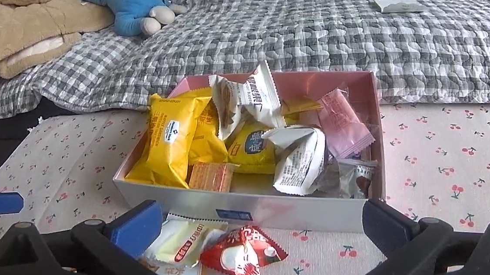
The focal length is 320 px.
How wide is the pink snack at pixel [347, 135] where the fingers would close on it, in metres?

0.034 metres

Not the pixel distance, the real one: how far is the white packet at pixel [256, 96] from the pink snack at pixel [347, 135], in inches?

4.0 inches

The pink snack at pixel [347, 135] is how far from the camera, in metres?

0.285 metres

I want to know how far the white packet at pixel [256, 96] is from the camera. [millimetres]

326 millimetres

